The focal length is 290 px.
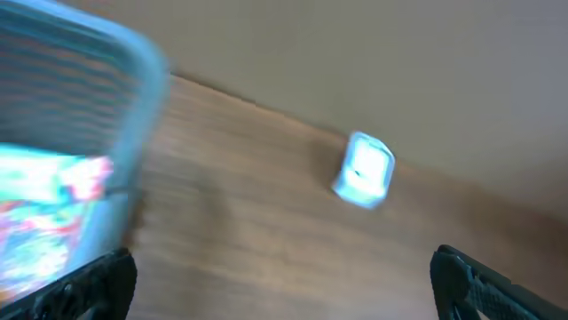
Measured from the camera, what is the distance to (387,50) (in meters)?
0.511

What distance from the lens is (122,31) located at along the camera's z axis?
28.9 centimetres

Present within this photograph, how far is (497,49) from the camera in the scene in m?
0.472

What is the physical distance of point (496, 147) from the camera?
0.656m

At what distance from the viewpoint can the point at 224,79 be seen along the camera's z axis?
2.093 feet

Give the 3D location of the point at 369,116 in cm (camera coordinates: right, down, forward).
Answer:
(19.1, -9.9, 65.2)

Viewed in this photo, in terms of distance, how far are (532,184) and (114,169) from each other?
3.076 feet

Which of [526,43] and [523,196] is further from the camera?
[523,196]

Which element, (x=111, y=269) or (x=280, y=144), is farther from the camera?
(x=280, y=144)

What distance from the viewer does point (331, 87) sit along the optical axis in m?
0.601

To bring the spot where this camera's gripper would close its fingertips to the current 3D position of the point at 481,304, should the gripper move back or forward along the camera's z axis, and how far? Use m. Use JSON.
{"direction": "back", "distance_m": 0.025}

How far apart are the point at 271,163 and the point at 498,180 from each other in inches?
24.09

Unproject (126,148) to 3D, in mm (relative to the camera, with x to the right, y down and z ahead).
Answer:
(-133, -10, 240)

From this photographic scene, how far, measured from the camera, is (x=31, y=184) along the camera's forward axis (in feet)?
1.284

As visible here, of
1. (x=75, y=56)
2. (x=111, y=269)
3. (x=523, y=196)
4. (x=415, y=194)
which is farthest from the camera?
(x=523, y=196)

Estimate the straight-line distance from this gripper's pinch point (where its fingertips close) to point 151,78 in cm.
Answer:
25.7

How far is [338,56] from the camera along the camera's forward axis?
0.538m

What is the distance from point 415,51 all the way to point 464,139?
0.276 meters

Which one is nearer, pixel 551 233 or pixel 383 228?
pixel 383 228

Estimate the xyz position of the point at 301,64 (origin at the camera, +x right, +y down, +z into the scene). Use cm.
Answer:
(3.2, -19.0, 56.9)

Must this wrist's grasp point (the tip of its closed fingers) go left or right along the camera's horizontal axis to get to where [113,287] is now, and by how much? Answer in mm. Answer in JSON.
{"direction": "left", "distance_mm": 48}

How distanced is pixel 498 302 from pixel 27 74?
1.475ft

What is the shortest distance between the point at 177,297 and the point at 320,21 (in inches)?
19.71

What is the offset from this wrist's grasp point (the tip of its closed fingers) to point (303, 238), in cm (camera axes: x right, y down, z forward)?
(3.5, 11.6, 45.9)

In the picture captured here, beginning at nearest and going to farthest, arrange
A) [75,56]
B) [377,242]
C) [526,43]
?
[75,56]
[526,43]
[377,242]

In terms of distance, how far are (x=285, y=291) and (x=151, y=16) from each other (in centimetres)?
55.7

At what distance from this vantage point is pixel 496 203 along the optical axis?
0.799m
